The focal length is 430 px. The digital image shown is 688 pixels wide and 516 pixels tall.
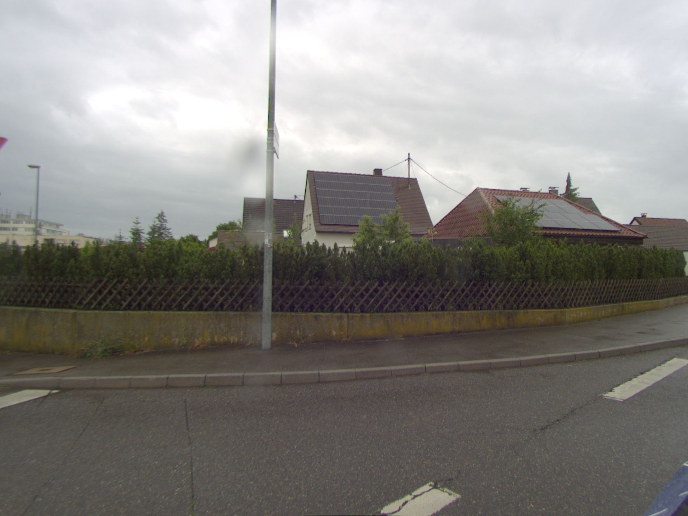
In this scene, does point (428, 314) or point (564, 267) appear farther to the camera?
point (564, 267)

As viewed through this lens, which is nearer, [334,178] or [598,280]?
[598,280]

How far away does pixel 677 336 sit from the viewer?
7599mm

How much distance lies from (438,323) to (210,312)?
4292mm

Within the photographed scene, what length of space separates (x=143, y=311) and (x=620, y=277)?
1143 centimetres

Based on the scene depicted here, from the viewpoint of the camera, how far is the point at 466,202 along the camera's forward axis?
22435 mm

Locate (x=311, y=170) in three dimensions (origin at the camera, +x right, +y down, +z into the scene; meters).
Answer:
(-2.59, -6.66, 33.68)

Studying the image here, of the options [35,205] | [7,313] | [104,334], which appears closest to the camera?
[104,334]

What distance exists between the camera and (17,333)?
8.38 m

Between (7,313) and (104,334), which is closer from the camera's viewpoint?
(104,334)

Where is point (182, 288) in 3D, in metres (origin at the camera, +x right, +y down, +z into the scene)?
(-2.95, 0.54, 7.93)

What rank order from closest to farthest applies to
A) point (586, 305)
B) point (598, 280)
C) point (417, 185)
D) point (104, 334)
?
1. point (104, 334)
2. point (586, 305)
3. point (598, 280)
4. point (417, 185)

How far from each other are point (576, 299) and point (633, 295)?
99.8 inches

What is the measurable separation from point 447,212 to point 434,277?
15.8 meters

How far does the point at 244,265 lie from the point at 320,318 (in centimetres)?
174

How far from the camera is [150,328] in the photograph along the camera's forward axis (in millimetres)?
7858

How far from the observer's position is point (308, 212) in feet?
112

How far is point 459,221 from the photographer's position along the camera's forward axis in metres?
22.1

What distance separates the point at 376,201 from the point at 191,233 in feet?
60.4

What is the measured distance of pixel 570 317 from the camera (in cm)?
922

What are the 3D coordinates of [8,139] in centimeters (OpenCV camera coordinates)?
(-660, -224, 854)

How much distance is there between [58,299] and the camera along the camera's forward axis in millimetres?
8196

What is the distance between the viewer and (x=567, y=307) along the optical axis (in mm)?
9220
